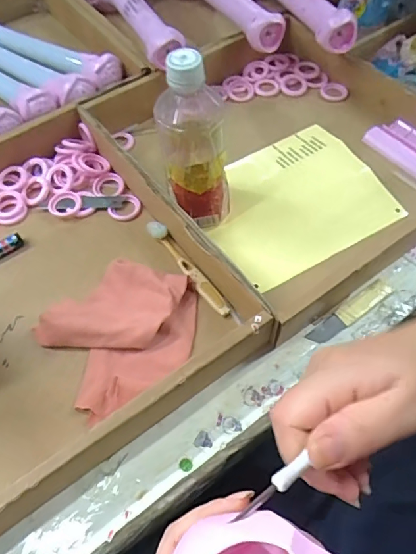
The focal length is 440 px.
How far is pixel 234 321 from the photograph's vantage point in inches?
16.95

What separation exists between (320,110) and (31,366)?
482 millimetres

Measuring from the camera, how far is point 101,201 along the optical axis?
1.678ft

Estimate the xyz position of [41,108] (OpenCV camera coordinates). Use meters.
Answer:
(-0.212, -0.214, 0.557)

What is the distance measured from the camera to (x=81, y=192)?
513mm

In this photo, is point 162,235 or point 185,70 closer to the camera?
point 185,70

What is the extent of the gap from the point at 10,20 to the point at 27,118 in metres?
0.327

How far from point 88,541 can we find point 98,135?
41.6 cm

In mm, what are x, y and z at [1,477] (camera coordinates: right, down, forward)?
(-167, 162, 354)

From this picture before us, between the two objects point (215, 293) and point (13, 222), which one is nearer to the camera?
point (215, 293)

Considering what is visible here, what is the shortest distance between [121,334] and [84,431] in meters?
0.089

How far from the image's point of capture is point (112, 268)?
1.471 ft

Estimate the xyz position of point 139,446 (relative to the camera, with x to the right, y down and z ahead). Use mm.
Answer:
(-59, 146, 376)

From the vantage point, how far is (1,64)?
0.622 metres

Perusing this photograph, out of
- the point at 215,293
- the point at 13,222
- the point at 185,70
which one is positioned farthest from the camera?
the point at 13,222

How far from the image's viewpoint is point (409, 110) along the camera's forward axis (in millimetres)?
541

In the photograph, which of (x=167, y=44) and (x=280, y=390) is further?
(x=167, y=44)

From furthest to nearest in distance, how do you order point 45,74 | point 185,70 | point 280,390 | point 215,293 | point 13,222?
point 45,74, point 13,222, point 215,293, point 280,390, point 185,70

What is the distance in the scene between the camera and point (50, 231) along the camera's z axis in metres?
0.496

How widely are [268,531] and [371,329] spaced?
0.290m

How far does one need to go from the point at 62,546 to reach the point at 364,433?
10.56 inches

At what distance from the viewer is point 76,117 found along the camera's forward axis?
0.544m

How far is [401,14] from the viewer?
66.2 cm
